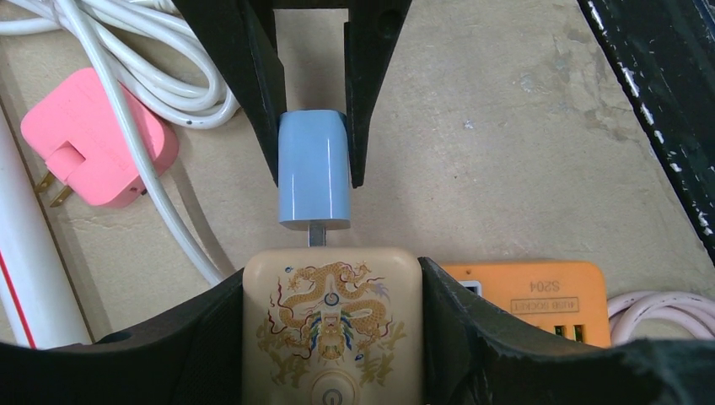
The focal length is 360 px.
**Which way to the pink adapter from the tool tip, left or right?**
left

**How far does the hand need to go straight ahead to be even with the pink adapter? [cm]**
7.1 centimeters

